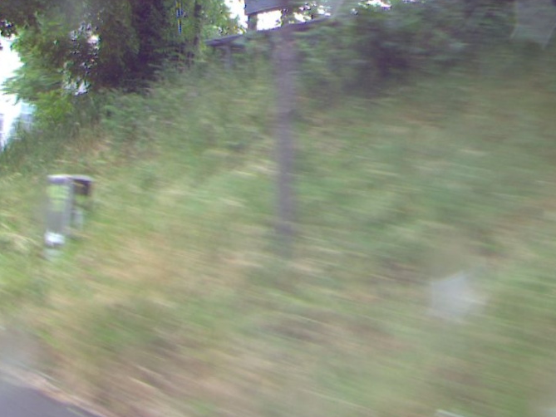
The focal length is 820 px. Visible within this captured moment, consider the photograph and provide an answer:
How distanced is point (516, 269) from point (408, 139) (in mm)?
3533

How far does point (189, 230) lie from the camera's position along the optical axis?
269 inches

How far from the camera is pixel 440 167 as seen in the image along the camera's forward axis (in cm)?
744

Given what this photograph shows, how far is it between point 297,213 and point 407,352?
215cm

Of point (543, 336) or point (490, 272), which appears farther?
point (490, 272)

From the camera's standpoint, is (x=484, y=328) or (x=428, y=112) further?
(x=428, y=112)

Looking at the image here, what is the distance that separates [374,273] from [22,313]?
2.89 m

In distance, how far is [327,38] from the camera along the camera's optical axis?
493 inches

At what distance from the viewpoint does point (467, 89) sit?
28.5 feet

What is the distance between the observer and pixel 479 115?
800 cm

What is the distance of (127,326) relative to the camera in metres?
5.75

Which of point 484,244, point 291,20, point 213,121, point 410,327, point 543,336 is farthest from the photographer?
point 213,121

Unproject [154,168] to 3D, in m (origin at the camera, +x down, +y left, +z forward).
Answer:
(-0.46, 1.47, 9.89)

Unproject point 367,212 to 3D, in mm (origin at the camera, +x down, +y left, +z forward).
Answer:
(26, -657, 5934)

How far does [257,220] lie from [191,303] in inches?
58.1

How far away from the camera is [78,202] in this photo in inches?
320

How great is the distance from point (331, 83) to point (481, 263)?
18.2ft

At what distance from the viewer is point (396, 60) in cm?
1101

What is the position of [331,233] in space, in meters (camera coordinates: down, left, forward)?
(0.19, -0.42, 6.46)

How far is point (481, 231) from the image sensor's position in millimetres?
5987

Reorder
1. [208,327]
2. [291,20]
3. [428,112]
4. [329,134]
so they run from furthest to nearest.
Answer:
[329,134] > [428,112] > [291,20] > [208,327]

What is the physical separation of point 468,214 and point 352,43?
21.0 ft

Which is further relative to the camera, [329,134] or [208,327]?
[329,134]
